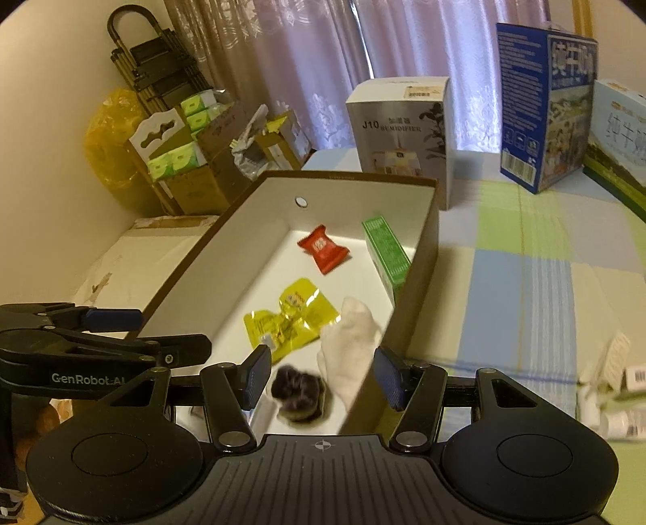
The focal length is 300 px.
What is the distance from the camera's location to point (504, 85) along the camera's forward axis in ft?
1.084

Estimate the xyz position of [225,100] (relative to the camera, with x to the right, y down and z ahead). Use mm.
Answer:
(-438, -810, 1147)

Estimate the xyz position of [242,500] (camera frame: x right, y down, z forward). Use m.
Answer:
(-0.014, 0.037, 0.040)

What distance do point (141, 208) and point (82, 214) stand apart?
35.3cm

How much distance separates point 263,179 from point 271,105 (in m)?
1.378

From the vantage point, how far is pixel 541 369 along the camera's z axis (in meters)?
0.245

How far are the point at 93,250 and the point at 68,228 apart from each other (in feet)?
0.644

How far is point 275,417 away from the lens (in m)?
0.293

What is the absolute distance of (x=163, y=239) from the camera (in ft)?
3.830

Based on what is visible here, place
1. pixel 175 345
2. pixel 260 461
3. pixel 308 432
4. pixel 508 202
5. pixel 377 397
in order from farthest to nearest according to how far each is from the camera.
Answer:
pixel 508 202 > pixel 308 432 > pixel 377 397 > pixel 175 345 > pixel 260 461

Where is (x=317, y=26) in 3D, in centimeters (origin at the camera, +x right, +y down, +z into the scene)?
(-2.2, -117.7, 104.2)

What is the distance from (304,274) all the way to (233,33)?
1573 millimetres

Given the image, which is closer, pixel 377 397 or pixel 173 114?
pixel 377 397

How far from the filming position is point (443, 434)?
0.233m

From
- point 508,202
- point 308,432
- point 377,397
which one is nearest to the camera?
point 377,397

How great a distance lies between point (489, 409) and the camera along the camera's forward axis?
0.063 meters

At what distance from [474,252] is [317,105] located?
1.376 metres

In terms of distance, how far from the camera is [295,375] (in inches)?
11.20

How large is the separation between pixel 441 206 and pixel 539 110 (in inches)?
8.89

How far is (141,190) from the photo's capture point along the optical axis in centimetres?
130.5

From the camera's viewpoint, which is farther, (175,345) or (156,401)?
(175,345)

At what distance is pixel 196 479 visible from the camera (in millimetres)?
43

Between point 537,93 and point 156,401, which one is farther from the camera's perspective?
point 537,93
